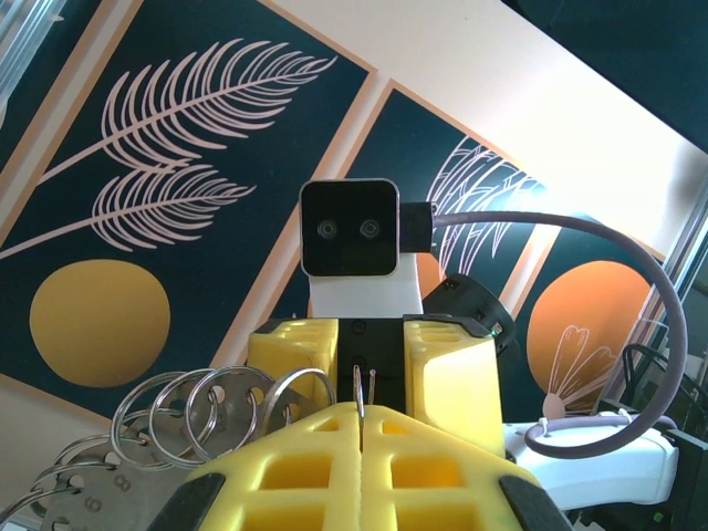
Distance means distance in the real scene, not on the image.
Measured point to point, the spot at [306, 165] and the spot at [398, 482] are 59 centimetres apart.
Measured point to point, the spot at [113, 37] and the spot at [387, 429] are 68 centimetres apart.
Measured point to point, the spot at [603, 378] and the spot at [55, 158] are 90 centimetres apart.
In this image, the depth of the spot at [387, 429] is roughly 8 centimetres.
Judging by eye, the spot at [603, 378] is 74 centimetres from the camera.
